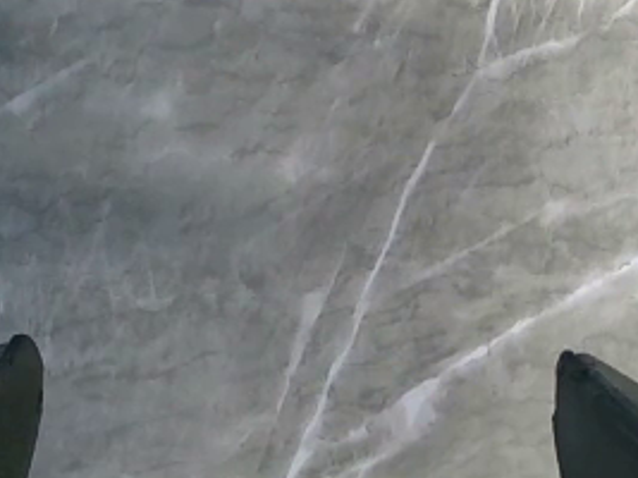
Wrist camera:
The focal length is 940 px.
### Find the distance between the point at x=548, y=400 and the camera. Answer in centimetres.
27.4 centimetres

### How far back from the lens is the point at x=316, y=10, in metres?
0.229 metres

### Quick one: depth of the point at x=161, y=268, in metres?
0.236 metres

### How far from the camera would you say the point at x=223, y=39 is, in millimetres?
225 millimetres

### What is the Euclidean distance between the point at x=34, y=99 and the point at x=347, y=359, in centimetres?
10.5 centimetres

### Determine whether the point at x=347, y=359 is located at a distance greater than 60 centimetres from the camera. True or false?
False

